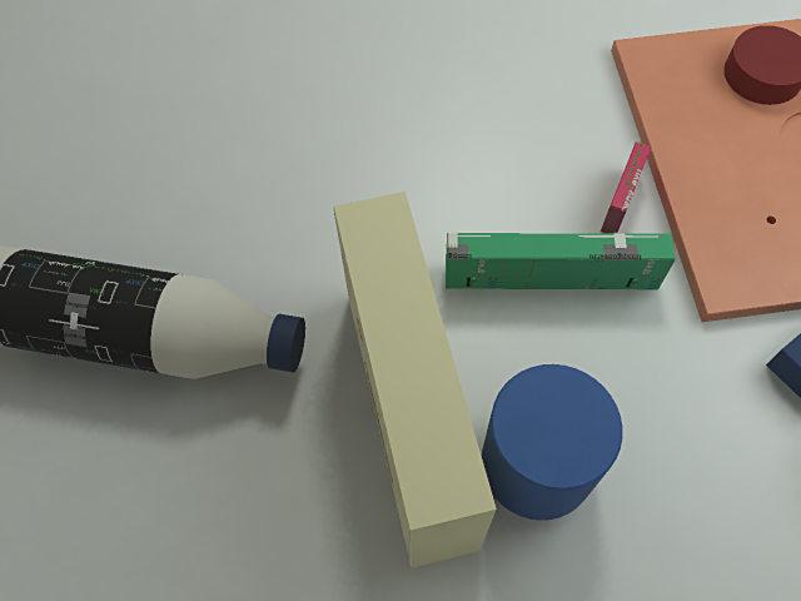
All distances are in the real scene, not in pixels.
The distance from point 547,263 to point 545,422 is 110 millimeters.
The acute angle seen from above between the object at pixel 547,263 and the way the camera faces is 87°.
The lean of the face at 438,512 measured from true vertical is 90°.
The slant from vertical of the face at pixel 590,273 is 0°.
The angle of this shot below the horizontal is 63°.
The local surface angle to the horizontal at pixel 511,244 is 0°.
